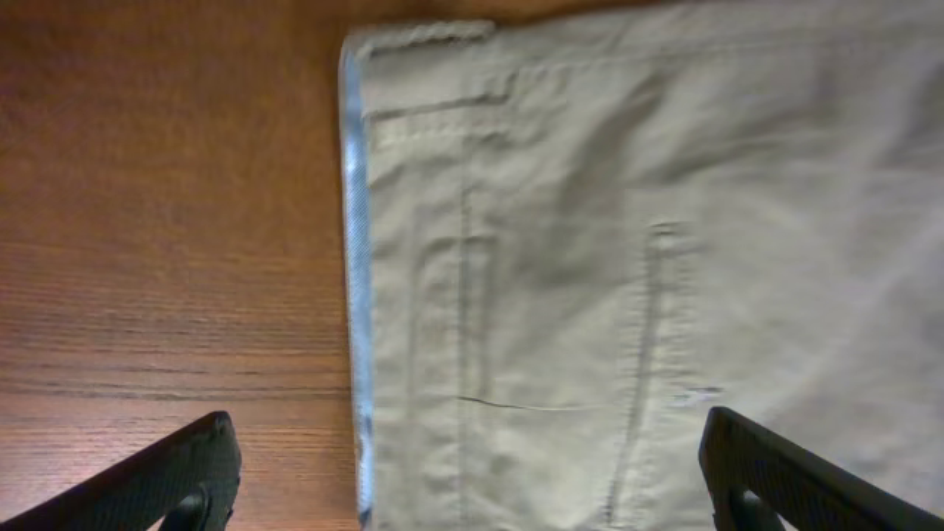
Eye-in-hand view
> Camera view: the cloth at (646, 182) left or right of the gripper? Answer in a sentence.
The side of the gripper that the cloth at (646, 182) is on is the right.
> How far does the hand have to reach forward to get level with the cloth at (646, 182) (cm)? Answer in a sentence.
The forward distance from the fingertips along the gripper's axis to the cloth at (646, 182) is 14.0 cm.
